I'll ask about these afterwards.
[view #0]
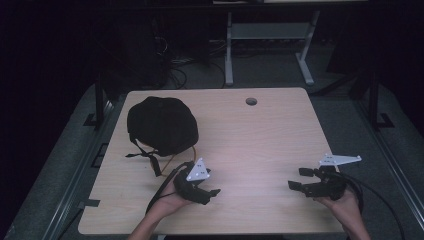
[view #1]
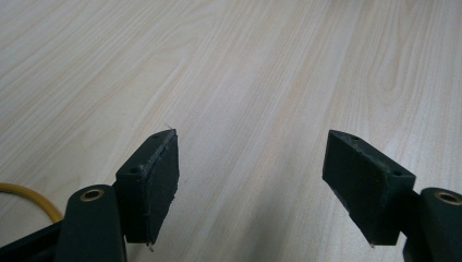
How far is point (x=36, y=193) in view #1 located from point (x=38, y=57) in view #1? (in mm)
roughly 136 mm

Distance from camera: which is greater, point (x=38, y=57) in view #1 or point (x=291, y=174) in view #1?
My answer is point (x=38, y=57) in view #1.

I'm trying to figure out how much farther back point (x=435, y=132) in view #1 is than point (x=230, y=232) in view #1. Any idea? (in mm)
Just about 21 mm.

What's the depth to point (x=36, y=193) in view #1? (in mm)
Looks like 152 mm.

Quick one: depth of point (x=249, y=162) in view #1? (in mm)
I'd estimate 153 mm.

